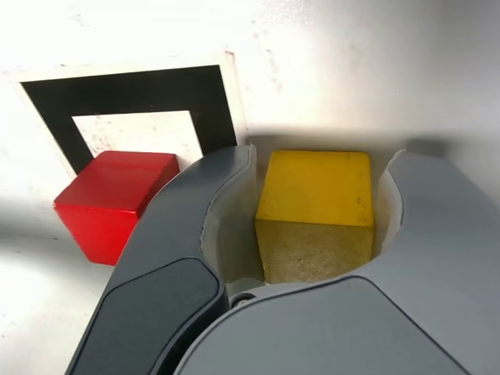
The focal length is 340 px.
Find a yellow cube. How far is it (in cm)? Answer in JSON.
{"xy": [315, 190], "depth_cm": 12.2}
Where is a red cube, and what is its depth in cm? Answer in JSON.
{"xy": [116, 198], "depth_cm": 13.9}
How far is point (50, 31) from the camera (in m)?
0.13
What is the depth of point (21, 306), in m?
0.33
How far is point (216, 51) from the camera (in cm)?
12.5
